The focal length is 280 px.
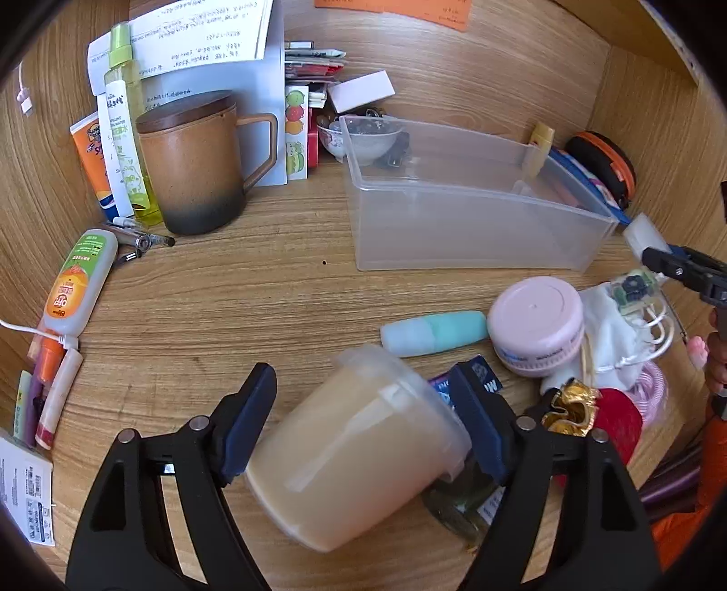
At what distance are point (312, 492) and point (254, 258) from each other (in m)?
0.172

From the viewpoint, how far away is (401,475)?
0.082 meters

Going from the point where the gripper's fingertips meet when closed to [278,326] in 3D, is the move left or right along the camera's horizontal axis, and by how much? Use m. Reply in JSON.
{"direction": "left", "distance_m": 0.053}

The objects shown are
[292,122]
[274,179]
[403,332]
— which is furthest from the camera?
[274,179]

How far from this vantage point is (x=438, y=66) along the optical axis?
28.6 centimetres

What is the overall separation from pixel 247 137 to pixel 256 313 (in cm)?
16.8

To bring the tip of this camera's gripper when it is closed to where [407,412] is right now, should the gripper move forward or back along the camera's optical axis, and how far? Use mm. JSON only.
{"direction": "back", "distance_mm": 43}

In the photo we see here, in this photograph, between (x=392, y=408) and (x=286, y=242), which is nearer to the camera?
(x=392, y=408)

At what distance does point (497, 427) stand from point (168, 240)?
264mm

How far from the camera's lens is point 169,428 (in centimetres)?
11.5

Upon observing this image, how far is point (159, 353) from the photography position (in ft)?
0.467

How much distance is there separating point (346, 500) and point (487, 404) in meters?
0.057

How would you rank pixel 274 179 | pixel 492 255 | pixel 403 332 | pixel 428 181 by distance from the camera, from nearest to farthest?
1. pixel 403 332
2. pixel 492 255
3. pixel 274 179
4. pixel 428 181

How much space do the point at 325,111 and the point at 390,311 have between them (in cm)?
24.8

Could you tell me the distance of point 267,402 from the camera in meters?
0.097

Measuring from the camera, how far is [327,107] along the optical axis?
0.892 feet

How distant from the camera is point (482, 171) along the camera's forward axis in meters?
0.307

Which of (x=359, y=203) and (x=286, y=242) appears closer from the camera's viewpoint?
(x=359, y=203)

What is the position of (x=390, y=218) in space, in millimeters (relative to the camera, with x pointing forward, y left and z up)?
(170, -17, 47)

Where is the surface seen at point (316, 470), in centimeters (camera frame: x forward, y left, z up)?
(7.9, 1.6, -5.9)

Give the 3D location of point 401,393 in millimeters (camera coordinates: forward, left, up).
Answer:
(90, -13, -34)

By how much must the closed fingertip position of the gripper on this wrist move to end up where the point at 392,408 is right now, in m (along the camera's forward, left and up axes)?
(-0.043, -0.010, -0.003)

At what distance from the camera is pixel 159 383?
0.427 feet

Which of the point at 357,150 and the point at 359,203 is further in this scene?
the point at 357,150

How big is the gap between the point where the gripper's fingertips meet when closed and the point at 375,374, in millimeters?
36

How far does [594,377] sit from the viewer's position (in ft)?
0.381

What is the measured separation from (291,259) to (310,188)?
0.111 metres
